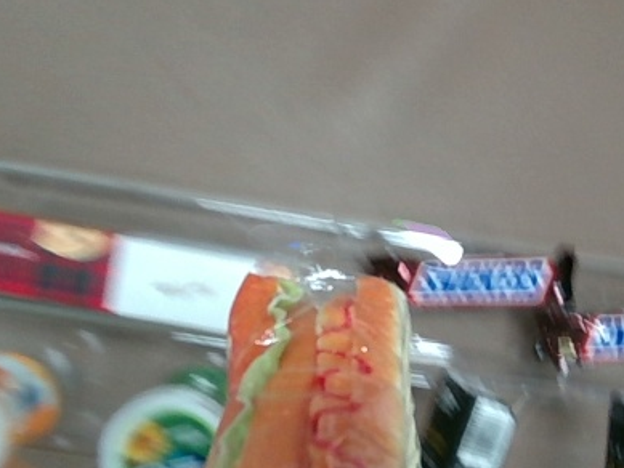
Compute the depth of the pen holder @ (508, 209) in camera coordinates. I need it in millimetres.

Pen holder not found.

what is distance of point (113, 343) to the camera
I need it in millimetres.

422 millimetres.

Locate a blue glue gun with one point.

Blue glue gun not found.

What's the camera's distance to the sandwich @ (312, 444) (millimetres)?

103 millimetres.

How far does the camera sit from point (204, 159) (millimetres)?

440 millimetres.

